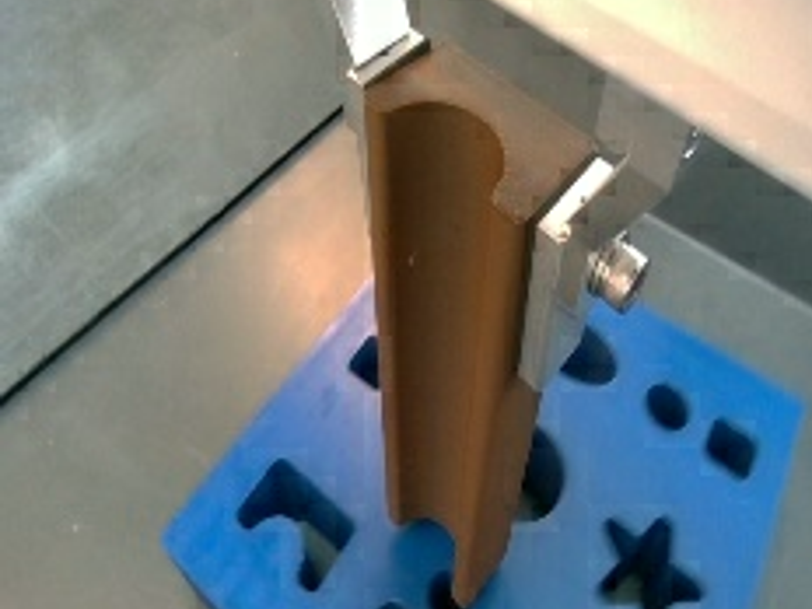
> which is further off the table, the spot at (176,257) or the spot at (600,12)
It's the spot at (600,12).
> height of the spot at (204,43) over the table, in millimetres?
It's 62 mm up.
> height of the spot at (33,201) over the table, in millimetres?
It's 50 mm up.
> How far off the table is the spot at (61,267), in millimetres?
Its height is 26 mm.
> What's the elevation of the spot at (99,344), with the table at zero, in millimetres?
Its height is 0 mm.
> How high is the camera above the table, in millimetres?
It's 278 mm up.
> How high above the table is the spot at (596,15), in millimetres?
It's 238 mm up.
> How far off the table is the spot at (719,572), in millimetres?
It's 50 mm up.
